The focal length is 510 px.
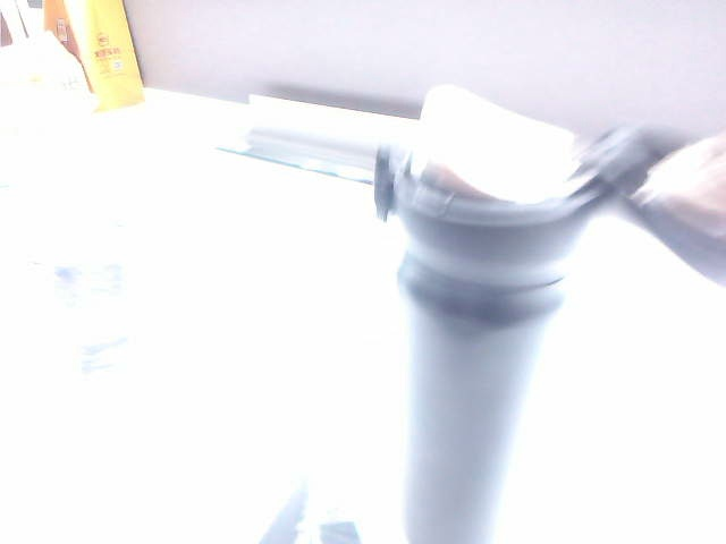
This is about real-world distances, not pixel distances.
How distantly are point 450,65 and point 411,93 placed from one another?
0.220 ft

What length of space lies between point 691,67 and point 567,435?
40.5 centimetres

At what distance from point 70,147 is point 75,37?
0.198 meters

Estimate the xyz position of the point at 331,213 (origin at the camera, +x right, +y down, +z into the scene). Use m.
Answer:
(-0.043, -0.065, 0.592)

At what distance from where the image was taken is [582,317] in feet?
1.411

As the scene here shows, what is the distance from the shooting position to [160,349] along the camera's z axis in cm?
40.6

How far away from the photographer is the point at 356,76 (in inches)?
28.07

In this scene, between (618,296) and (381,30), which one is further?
(381,30)

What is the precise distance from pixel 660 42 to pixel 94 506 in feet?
2.025

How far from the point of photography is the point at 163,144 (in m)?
0.787

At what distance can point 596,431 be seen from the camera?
33.7cm

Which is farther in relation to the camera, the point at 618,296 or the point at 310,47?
the point at 310,47

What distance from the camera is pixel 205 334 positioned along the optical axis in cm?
42.0

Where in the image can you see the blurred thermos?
[478, 339]

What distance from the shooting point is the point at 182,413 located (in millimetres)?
354

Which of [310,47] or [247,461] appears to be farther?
[310,47]

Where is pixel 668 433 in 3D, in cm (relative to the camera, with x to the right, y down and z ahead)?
(19.3, 10.5, 33.4)

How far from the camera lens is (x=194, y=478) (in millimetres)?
312
